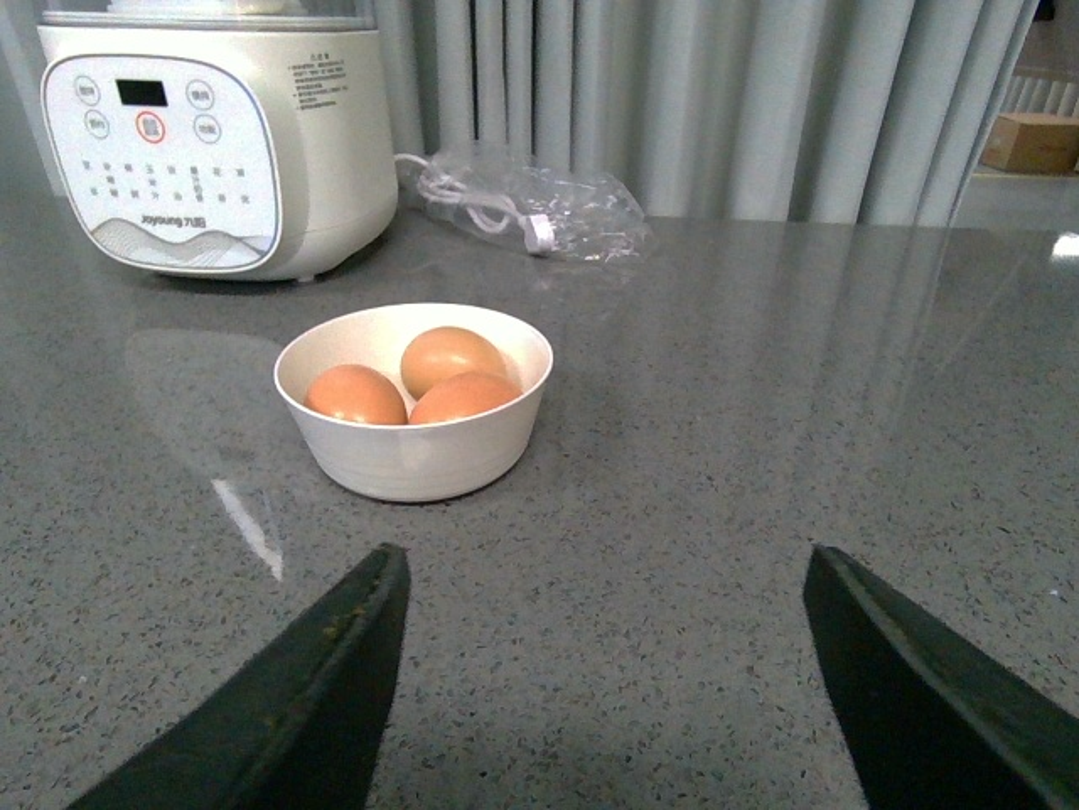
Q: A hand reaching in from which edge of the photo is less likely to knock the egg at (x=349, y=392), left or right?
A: right
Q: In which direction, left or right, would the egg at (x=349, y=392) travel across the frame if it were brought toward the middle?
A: right
